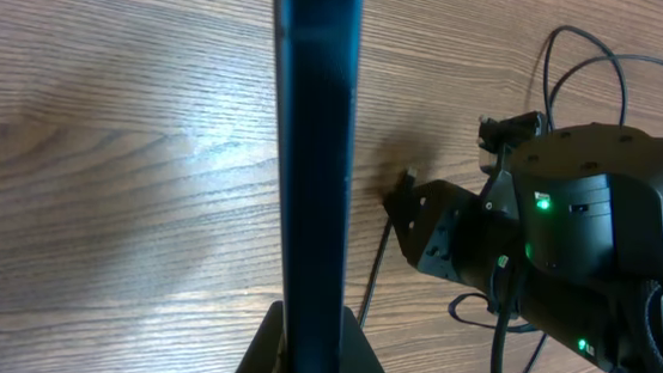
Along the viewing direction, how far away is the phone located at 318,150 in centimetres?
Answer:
~5.2 centimeters
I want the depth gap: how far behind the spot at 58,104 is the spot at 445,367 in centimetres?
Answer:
~18.4 centimeters
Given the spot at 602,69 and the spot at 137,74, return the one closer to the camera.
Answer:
The spot at 137,74
